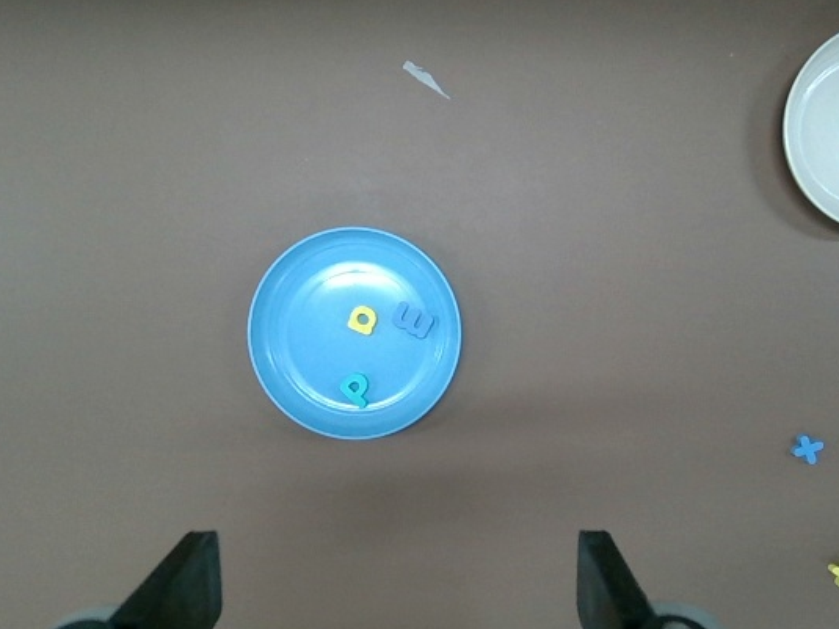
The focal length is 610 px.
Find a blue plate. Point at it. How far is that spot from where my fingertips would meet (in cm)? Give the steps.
Where the fingertips would meet: pixel (401, 544), depth ≈ 16.4 cm
Blue plate: pixel (356, 323), depth ≈ 57.7 cm
Ahead = object depth − fingertip depth = 57.7 − 16.4 = 41.3 cm
Right of the fingertips ≈ -6.8 cm
Down from the fingertips ≈ -5.3 cm
Straight-line distance = √(ahead² + right² + down²) = √(41.3² + (-6.8)² + (-5.3)²) = 42.2 cm
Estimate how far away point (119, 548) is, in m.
0.593
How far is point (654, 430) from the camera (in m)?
0.596
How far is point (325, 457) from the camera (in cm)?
59.1
